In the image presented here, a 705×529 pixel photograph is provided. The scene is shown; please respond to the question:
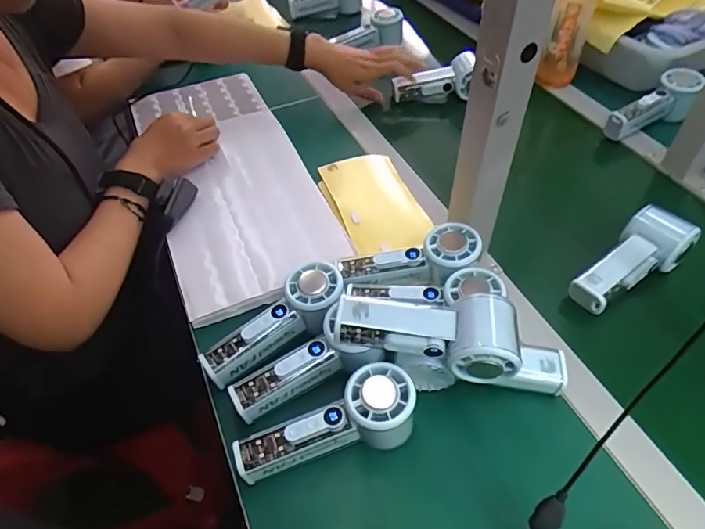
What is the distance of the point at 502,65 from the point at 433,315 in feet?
0.687

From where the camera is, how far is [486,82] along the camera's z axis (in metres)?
0.409

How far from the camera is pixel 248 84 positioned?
2.665 ft

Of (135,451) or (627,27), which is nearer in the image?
(627,27)

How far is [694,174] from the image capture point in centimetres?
65.3

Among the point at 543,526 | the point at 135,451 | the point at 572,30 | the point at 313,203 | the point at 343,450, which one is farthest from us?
the point at 135,451

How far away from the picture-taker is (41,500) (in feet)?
3.074

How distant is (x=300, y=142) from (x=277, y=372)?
0.462m

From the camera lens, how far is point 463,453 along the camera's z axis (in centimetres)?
44.2

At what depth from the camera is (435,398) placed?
0.452m

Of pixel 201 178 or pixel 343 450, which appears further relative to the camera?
pixel 201 178

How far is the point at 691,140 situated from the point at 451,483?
53.2cm

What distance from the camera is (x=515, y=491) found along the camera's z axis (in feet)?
1.413

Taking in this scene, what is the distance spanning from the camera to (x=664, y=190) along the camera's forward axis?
70.0 cm

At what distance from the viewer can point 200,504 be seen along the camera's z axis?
3.524 ft

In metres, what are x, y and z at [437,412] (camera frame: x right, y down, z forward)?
(0.078, 0.136, 0.450)

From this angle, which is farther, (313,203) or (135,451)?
(135,451)

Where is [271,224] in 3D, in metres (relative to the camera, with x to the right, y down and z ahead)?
(-0.100, -0.050, 0.609)

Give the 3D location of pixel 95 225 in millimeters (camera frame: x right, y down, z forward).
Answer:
(-287, -43, 547)

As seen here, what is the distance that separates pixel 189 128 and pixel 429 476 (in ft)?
1.655

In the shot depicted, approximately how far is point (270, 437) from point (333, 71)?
598 mm

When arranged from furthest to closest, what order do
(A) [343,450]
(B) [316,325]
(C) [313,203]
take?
(C) [313,203]
(B) [316,325]
(A) [343,450]

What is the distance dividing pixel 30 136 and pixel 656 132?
83.8 cm
